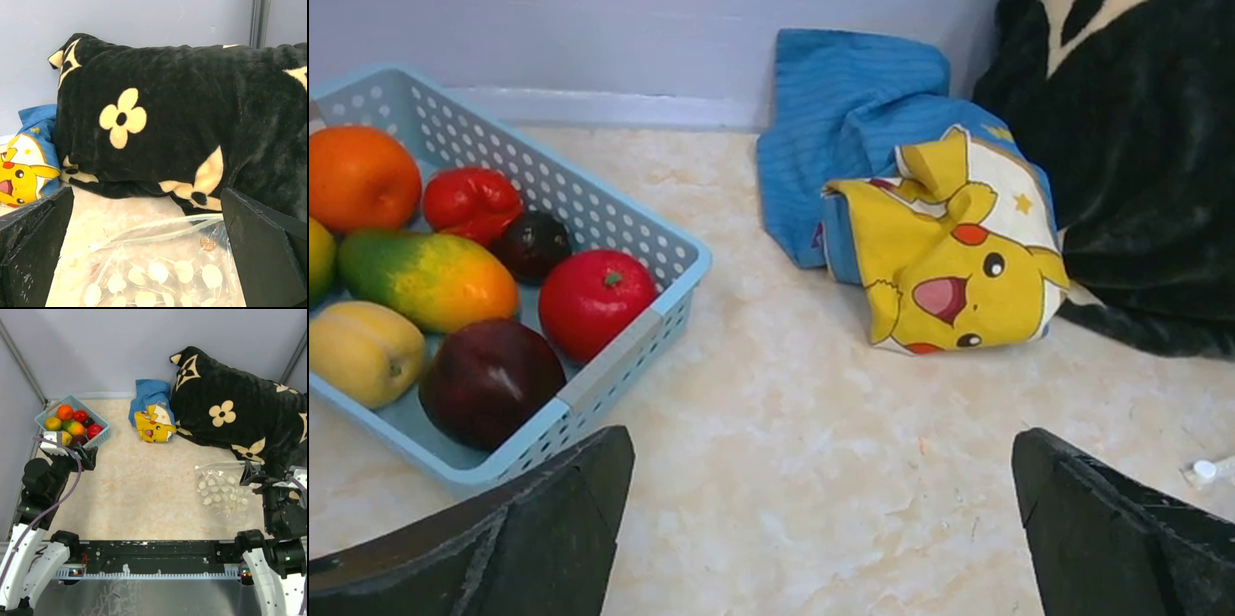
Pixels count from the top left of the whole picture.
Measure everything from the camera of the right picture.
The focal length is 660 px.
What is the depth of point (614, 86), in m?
0.618
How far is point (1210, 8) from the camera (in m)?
0.480
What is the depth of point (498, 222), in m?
0.458
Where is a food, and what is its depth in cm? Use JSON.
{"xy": [457, 293], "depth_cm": 40.6}
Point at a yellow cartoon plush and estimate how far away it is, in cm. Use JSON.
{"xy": [954, 276], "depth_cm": 48.3}
